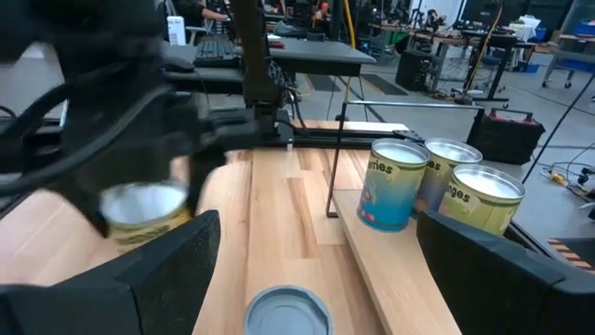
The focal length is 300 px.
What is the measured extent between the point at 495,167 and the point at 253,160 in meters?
2.555

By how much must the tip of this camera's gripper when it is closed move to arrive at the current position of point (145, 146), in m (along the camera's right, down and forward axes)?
(-0.091, -0.030, 0.051)

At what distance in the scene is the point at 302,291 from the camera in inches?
9.65

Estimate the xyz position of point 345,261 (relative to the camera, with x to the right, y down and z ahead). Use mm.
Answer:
(65, 121, 389)

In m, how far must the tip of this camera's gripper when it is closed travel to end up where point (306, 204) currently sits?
0.384

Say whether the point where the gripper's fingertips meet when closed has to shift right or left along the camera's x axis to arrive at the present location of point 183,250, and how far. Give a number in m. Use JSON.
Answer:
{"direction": "left", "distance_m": 0.039}

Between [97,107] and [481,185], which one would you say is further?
[481,185]

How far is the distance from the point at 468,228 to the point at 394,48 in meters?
5.374

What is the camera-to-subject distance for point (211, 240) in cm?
9.5

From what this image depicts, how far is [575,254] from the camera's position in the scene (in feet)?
5.451

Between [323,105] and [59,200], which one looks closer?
[59,200]

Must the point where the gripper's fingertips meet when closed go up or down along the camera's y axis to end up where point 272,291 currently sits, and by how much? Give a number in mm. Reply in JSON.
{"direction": "down", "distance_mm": 82}

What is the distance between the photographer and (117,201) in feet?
0.736

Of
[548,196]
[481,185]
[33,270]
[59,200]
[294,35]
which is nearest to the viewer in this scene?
[481,185]

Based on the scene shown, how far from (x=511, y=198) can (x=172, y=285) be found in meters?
0.314

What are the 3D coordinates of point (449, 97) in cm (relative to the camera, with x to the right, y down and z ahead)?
(204.8, -94.5, 397.7)

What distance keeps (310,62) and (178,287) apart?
0.981 meters

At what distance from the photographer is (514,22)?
12.830ft

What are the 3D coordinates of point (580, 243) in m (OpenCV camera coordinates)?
(1.668, 0.437, 1.745)

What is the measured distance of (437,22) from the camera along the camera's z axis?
13.104ft

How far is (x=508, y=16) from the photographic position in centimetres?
359.0

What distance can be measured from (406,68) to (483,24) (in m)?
1.001

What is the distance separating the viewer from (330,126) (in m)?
0.784

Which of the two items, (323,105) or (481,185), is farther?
(323,105)

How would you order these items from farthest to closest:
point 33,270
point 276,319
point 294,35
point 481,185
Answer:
point 294,35, point 33,270, point 481,185, point 276,319

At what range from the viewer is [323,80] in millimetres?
3541

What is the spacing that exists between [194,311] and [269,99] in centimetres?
55.1
